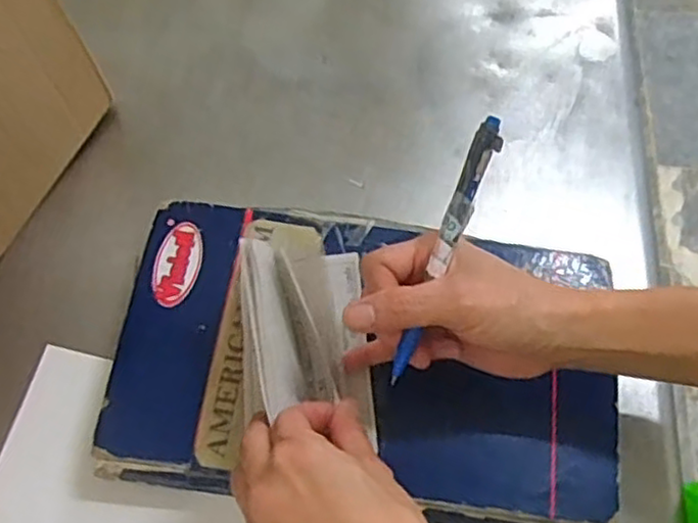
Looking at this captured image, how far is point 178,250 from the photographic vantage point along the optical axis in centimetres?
41.2

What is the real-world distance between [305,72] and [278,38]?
0.04 meters

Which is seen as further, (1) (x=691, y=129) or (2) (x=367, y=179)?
(1) (x=691, y=129)

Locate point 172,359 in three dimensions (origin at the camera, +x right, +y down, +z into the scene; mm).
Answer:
(-98, 54, 386)

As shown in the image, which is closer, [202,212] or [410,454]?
[410,454]

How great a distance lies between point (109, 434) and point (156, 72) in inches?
10.50

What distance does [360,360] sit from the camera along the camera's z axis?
37.5cm

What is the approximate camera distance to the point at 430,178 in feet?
1.55

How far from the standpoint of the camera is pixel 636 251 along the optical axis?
18.31 inches

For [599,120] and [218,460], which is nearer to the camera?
[218,460]

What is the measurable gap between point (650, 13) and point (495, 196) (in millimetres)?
1218

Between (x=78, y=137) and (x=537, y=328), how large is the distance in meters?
0.30

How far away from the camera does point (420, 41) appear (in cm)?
52.2

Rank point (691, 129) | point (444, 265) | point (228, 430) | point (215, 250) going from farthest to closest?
point (691, 129) → point (215, 250) → point (228, 430) → point (444, 265)

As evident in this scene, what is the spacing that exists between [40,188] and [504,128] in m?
0.31

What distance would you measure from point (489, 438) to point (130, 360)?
7.93 inches

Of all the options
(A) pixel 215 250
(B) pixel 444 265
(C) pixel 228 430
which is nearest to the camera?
(B) pixel 444 265

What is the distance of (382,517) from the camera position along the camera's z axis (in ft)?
0.90

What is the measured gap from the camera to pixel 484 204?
47.6cm

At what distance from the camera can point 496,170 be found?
0.48m

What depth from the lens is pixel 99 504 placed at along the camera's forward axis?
0.38 metres

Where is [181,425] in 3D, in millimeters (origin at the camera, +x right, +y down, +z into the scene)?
(-89, 87, 371)

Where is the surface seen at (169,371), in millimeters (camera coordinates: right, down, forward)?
(-99, 60, 384)
